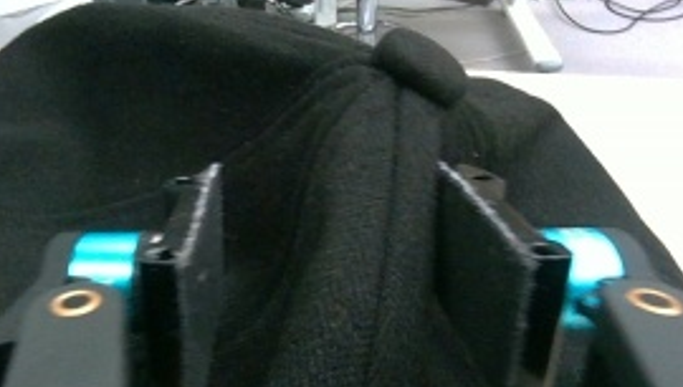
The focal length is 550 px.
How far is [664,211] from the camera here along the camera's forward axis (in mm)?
232

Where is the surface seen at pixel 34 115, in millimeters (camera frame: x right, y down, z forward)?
(-91, -23, 152)

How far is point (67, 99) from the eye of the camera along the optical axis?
0.153 metres

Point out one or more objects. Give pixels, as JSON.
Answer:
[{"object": "cap", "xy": [49, 137]}]

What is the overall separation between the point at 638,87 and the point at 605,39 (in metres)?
1.615

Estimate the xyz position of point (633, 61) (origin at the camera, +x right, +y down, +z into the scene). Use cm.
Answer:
(80.4, -36.8, 163.6)

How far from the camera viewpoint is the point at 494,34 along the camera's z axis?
1750mm

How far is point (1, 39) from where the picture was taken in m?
1.817

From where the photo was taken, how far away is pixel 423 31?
1.773m

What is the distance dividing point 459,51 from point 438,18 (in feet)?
0.761

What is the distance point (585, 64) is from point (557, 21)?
0.280m

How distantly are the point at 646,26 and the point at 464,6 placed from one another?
54.0 centimetres

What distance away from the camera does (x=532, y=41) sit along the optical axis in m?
1.591

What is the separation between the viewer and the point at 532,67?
1.569 m

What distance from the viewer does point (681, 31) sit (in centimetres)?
177.4
